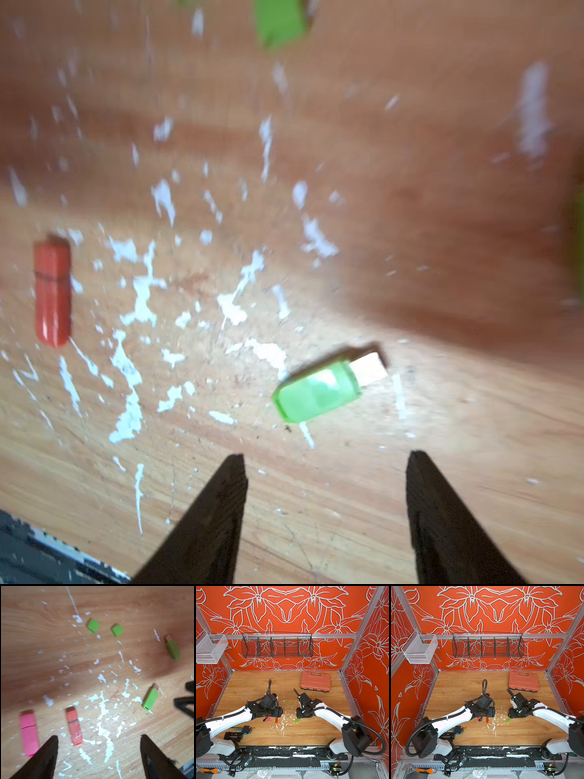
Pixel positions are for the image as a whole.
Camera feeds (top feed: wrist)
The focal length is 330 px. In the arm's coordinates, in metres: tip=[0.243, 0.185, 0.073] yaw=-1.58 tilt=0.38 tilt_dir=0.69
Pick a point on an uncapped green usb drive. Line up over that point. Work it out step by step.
Uncapped green usb drive: at (319, 392)
Spot straight below the gripper: (362, 378)
Error right in the picture ≈ -0.020 m
Error up in the picture ≈ -0.006 m
Picture right, in the arm's axes = (cos(yaw), sin(yaw)) = (cos(-1.58), sin(-1.58)) = (-0.009, -1.000)
Picture up, in the arm's axes = (-sin(yaw), cos(yaw)) = (1.000, -0.009)
Move = error right · picture right + error up · picture up = -0.020 · (-0.009, -1.000) + (-0.006) · (1.000, -0.009) = (-0.006, 0.020) m
Goal = tip + move = (0.243, 0.185) + (-0.006, 0.020) = (0.237, 0.205) m
Length of the move = √((-0.006)² + 0.020²) = 0.021 m
Lined up before the move (within 0.02 m)? 0.021 ≥ 0.02, so no
